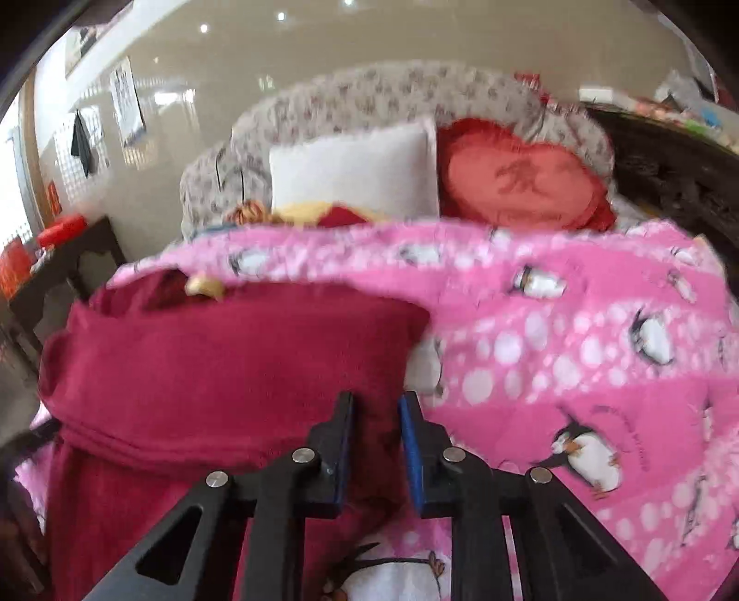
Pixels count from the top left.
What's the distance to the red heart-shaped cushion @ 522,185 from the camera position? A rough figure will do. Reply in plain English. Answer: The distance between the camera and the red heart-shaped cushion @ 522,185 comes out to 464 millimetres.
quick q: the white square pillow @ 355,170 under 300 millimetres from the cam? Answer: Nope
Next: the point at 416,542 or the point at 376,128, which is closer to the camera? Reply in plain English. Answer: In the comparison between the point at 416,542 and the point at 376,128, the closer to the camera is the point at 416,542.
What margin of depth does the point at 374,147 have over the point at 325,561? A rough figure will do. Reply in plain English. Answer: Taking the point at 325,561 as the reference, the point at 374,147 is farther away by 447 millimetres.
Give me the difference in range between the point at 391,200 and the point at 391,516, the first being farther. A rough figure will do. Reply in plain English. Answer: The distance from the camera to the point at 391,200 exceeds that to the point at 391,516 by 424 millimetres.
